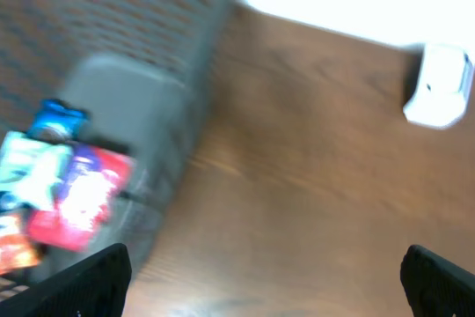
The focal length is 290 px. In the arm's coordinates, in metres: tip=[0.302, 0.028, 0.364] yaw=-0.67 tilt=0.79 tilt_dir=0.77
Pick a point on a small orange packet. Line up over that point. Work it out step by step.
Small orange packet: pixel (9, 254)
Where the gripper would land: (231, 255)
Gap right in the image ~ -0.275 m
Gap up in the image ~ -0.001 m
Image right, in the arm's axes = (cos(yaw), sin(yaw)) = (cos(-0.67), sin(-0.67)) = (0.784, -0.621)
Image up, in the arm's axes = (-sin(yaw), cos(yaw)) = (0.621, 0.784)
Move = gap right * image right + gap up * image up = -0.275 * (0.784, -0.621) + (-0.001) * (0.621, 0.784) = (-0.216, 0.170) m
Target = tip + move = (0.302, 0.028) + (-0.216, 0.170) = (0.086, 0.198) m
Distance to move = sqrt((-0.216)**2 + 0.170**2) = 0.275 m
Lined up before moving (within 0.02 m)? 0.275 >= 0.02, so no
